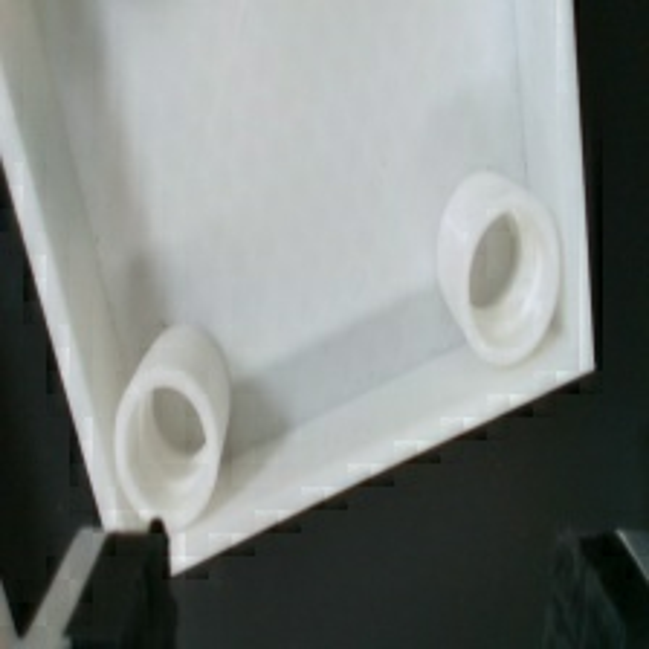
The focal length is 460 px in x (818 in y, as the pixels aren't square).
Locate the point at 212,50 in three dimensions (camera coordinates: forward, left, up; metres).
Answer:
(0.151, 0.038, 0.050)

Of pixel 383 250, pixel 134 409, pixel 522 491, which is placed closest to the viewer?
pixel 134 409

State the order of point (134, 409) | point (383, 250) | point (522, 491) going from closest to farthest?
point (134, 409) → point (383, 250) → point (522, 491)

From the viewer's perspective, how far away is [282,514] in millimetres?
152

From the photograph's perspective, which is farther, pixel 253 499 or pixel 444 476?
pixel 444 476

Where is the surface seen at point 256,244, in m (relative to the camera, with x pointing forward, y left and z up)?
(0.163, 0.026, 0.015)

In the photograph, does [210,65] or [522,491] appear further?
[522,491]

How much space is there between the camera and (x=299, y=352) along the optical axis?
0.560 ft

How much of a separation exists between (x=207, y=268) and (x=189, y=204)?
0.045 ft

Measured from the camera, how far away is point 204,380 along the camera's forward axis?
0.149 m

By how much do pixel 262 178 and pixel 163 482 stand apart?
6.8 centimetres

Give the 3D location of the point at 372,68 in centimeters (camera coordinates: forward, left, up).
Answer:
(15.6, -1.5, 4.8)

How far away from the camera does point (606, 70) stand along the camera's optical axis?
0.163 m

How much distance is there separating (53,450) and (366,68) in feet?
0.461

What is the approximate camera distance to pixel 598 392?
184 millimetres

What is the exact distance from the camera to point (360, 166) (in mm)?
161

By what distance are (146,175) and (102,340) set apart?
3.4 centimetres

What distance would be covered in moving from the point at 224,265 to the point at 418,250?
0.231 ft

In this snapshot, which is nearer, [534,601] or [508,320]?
[508,320]

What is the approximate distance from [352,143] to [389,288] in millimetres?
33

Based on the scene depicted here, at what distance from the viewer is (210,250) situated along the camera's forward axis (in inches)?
6.39

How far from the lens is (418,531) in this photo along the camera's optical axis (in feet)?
0.623

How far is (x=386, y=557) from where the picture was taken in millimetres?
191
